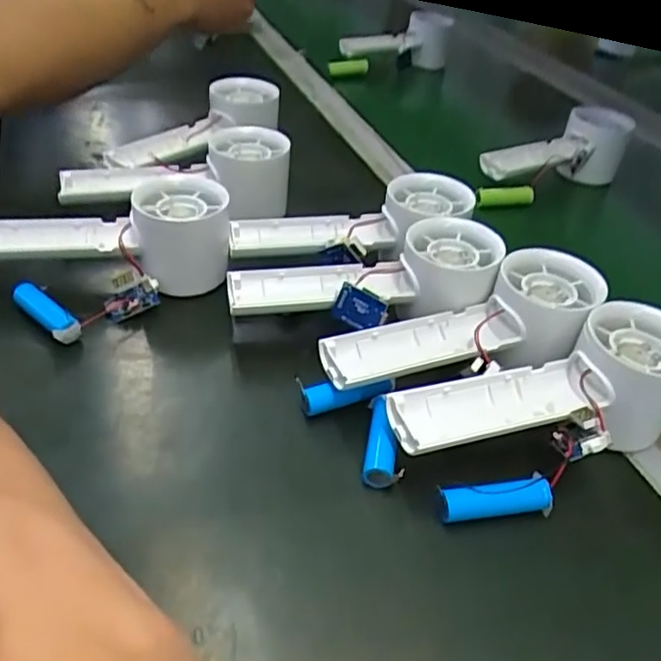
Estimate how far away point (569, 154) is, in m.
0.542
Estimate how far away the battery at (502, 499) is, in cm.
28.6
